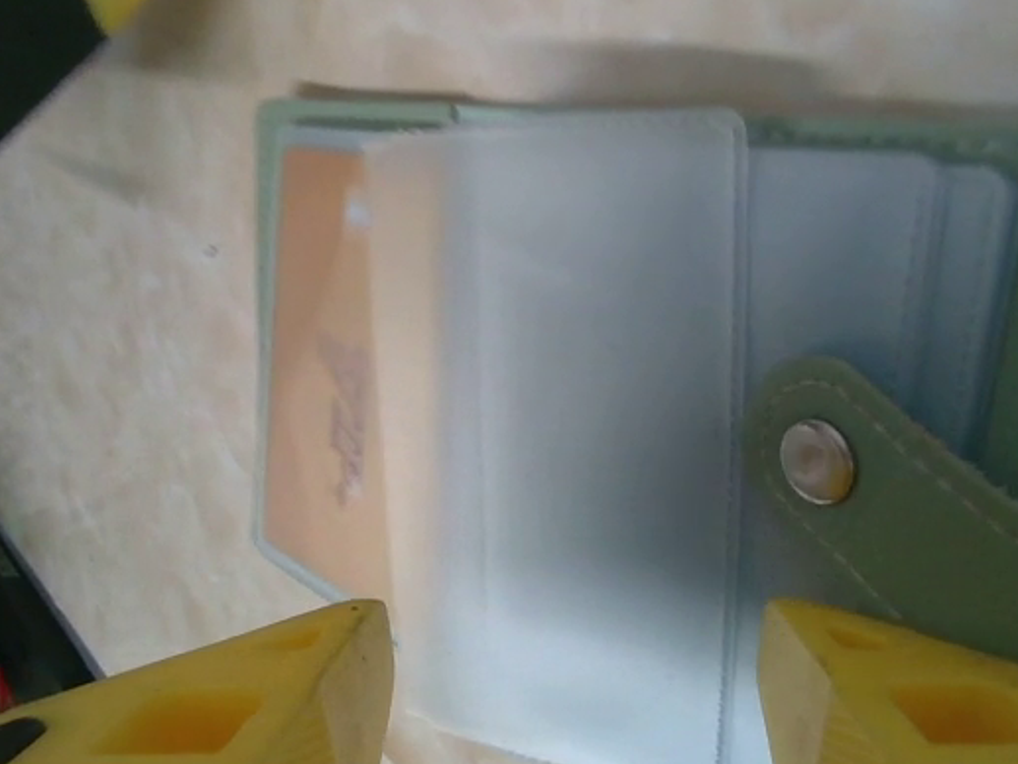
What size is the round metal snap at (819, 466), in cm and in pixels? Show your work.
Real size: about 1.0 cm
Opposite edges: (797, 422), (838, 503)
Size in the image = sqrt((838 - 797)^2 + (503 - 422)^2) = 91 px
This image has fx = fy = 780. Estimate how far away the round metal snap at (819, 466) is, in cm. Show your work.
Distance = focal length * real size / size in the image = 780 * 1.0 / 91 = 8.6 cm
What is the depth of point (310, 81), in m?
0.166
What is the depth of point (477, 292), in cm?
12.3
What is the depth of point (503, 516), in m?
0.125
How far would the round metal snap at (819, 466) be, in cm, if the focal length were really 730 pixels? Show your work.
Distance = focal length * real size / size in the image = 730 * 1.0 / 91 = 8.0 cm
